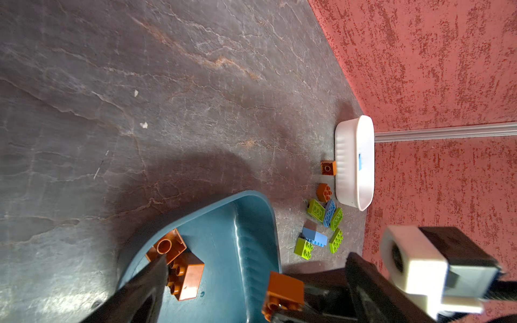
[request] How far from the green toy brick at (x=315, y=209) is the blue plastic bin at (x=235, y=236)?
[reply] 0.228 m
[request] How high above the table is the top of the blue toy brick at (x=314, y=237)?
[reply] 0.028 m
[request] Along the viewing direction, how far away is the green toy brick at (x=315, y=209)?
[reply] 0.418 m
